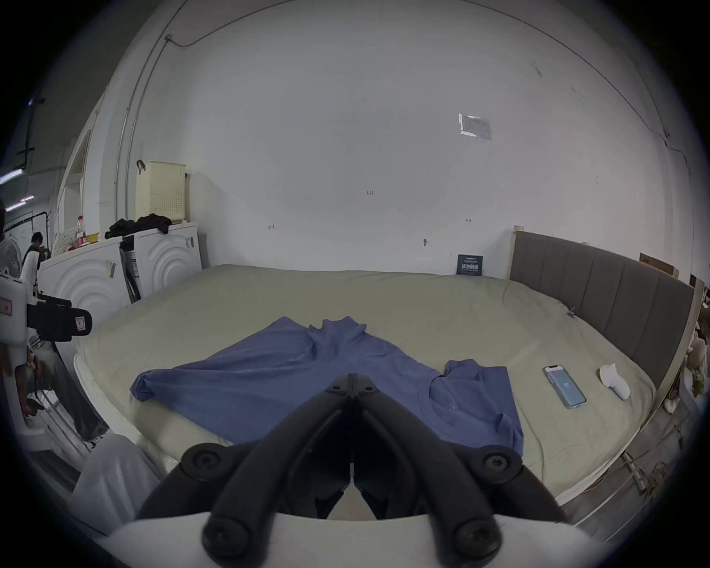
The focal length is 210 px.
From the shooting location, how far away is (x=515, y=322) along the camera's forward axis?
570mm

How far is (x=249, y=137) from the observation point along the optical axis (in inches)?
43.53

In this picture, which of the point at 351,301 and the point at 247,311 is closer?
the point at 247,311

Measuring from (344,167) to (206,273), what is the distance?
42.27 inches

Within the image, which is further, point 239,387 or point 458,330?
point 458,330

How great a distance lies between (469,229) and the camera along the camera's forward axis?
1143 millimetres

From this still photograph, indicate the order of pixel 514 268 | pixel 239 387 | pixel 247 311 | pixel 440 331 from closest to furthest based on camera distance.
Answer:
pixel 239 387
pixel 440 331
pixel 247 311
pixel 514 268

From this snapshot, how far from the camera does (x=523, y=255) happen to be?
942mm

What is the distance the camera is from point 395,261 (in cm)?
126.1

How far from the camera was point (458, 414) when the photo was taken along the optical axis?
11.05 inches

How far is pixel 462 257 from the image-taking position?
1.203 m

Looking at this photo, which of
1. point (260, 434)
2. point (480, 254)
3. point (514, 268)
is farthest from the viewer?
point (480, 254)

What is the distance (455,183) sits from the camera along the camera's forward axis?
3.528 ft

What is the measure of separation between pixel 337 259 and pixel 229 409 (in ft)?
3.572

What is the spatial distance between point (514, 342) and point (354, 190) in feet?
3.598

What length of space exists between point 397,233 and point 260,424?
1154 mm

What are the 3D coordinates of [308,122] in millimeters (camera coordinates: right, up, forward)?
(-291, 1017, 1050)

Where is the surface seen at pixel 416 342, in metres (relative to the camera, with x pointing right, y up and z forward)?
(0.160, -0.150, 0.519)

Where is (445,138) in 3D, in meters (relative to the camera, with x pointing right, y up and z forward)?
(0.544, 0.878, 0.994)

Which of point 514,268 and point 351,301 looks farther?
point 514,268

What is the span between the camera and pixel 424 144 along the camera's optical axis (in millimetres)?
1025

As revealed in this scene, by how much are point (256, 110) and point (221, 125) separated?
334 mm

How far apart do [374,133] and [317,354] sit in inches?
48.19
